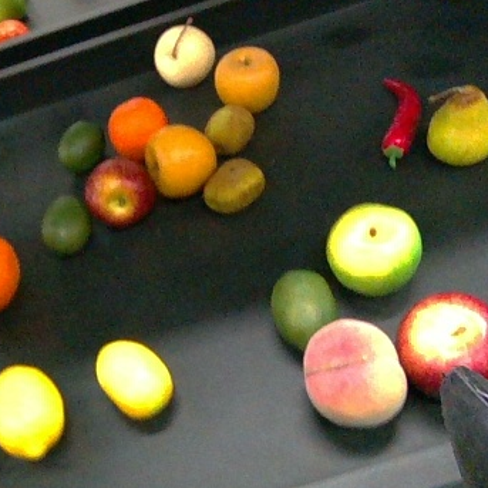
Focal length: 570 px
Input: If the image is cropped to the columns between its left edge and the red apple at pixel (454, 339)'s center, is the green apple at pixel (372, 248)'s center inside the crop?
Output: yes
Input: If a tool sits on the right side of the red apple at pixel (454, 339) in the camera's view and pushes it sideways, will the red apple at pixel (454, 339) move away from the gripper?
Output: no
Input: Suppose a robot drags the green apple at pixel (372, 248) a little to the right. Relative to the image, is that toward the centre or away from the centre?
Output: away from the centre
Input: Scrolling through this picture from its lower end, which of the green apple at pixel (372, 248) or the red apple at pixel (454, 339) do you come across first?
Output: the red apple
